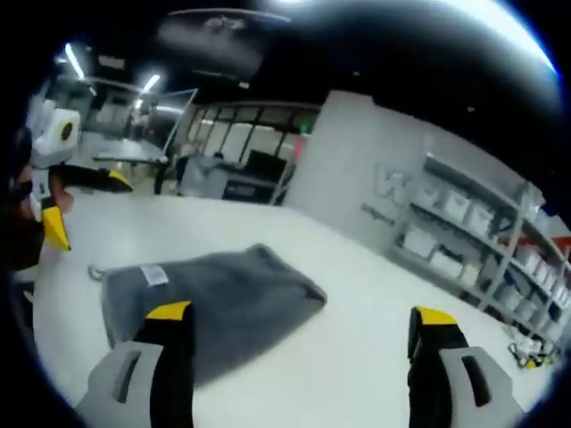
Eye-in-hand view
What distance is pixel (x=202, y=278) from the camera at? Reply in plain English.
Answer:
Estimated at 23.9cm.
For this image, determine the depth of pixel (x=291, y=300). Reply in plain English.
Answer:
Looks like 28.7cm.
ok so pixel (x=259, y=359) and pixel (x=185, y=243), which one is further away from the camera in this shot
Reply in plain English.
Answer:
Probably pixel (x=185, y=243).
Are the camera and pixel (x=428, y=257) more than 300cm apart? True or false?
Answer:
False
Using depth, how far is pixel (x=185, y=243) from pixel (x=259, y=359)? Reply in plain English.
Answer:
Approximately 28.4cm.
Estimate the distance between the camera and pixel (x=456, y=169). Reply in plain English.
Answer:
It's about 147.5cm away.
